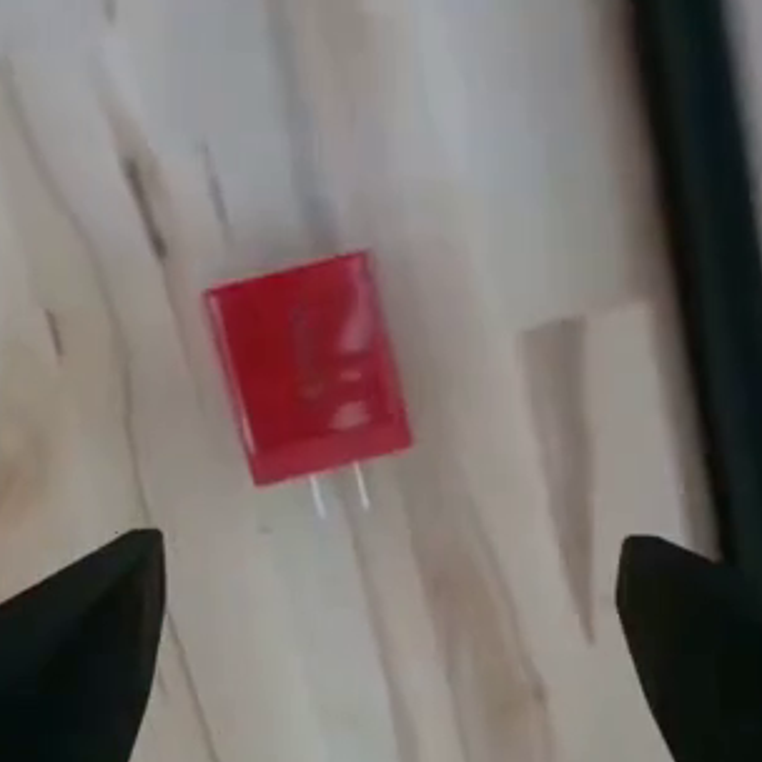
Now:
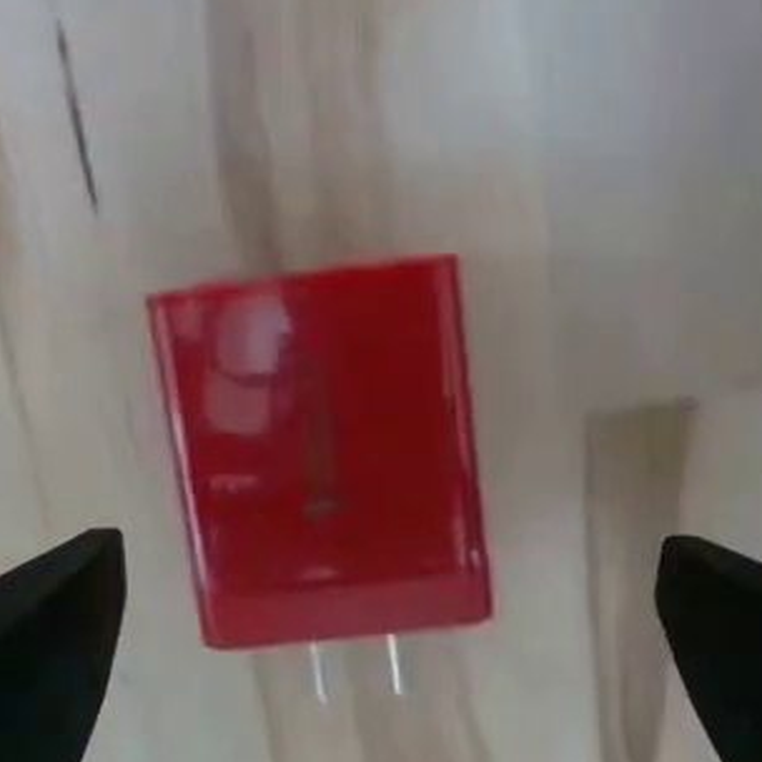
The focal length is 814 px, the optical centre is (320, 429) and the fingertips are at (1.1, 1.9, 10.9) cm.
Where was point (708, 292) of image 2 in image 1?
[568, 256]
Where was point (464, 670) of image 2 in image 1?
[467, 491]
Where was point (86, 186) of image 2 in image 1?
[224, 230]
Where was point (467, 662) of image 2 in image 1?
[467, 486]
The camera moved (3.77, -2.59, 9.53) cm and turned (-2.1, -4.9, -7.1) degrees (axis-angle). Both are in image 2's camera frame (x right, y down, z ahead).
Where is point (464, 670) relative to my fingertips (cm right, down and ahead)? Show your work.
In image 1: (467, 491)
Lens distortion: small
Corrected for the turn = (467, 491) rotated by (2.1, 4.9, 7.1) degrees = (532, 484)
Shift in y = 484 - 670 = -186 px
Pixels from centre = 484 - 429 = 55 px
Depth = (focal length · move down - pixels from centre · move ahead) / shift = (814 · (-2.59) - 55 · 9.53) / (-186) = (-2108.26 - 524.15) / (-186) = -2632.41 / (-186) = 14.2 cm
Right of the camera = (x - centre x) · depth / focal length = (464 - 320) · 14.2 / 814 = 2.5 cm
Down from the camera = (y - centre y) · depth / focal length = (670 - 429) · 14.2 / 814 = 4.2 cm
Offset = (right, down, depth) - fingertips = (2.5, 4.2, 14.2) - (1.1, 1.9, 10.9) = (1.4, 2.3, 3.3) cm
Between the fingers? no
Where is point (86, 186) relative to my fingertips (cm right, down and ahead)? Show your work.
In image 1: (224, 230)
Lens distortion: small
Corrected for the turn = (224, 230) rotated by (2.1, 4.9, 7.1) degrees = (321, 193)
Shift in x = 321 - 86 = 235 px
Pixels from centre = 321 - 320 = 1 px
Depth = (focal length · move right - pixels from centre · move ahead) / shift = (814 · 3.77 - 1 · 9.53) / 235 = (3068.78 - 9.53) / 235 = 3059.25 / 235 = 13.0 cm
Right of the camera = (x - centre x) · depth / focal length = (86 - 320) · 13.0 / 814 = -3.7 cm
Down from the camera = (y - centre y) · depth / focal length = (186 - 429) · 13.0 / 814 = -3.9 cm
Offset = (right, down, depth) - fingertips = (-3.7, -3.9, 13.0) - (1.1, 1.9, 10.9) = (-4.8, -5.8, 2.1) cm
Between the fingers? no
